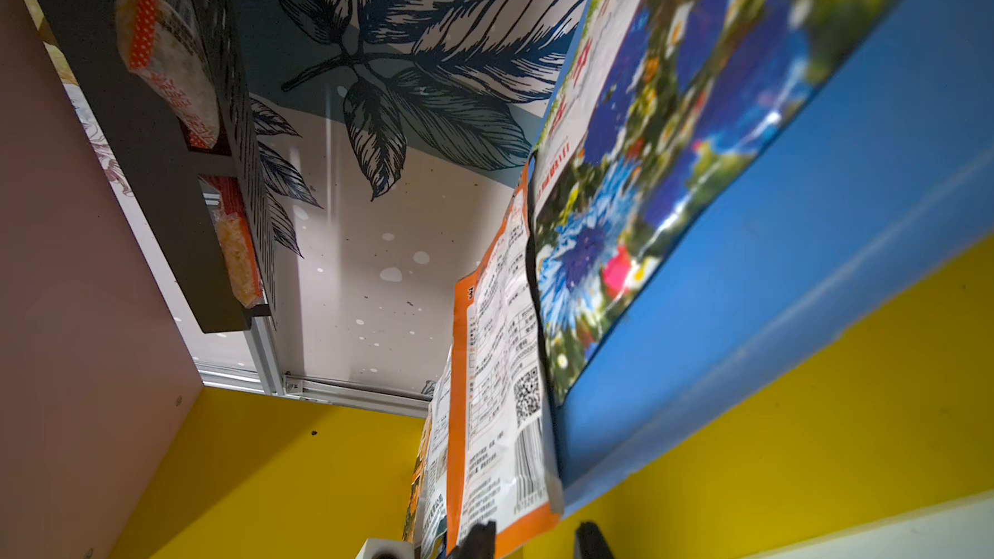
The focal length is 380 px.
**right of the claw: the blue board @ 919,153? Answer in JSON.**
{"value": true}

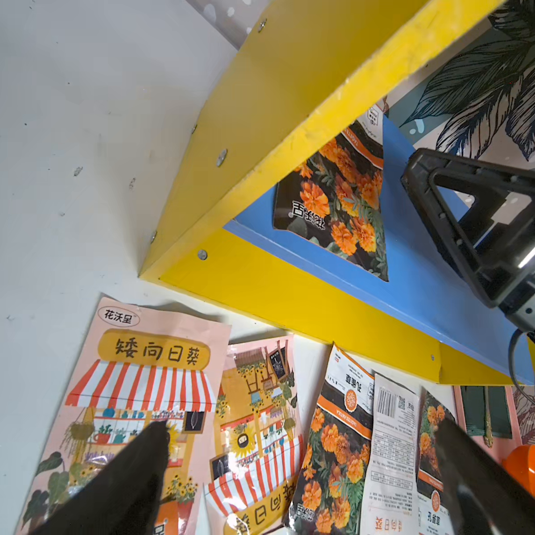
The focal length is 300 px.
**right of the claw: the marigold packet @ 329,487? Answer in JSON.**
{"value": true}

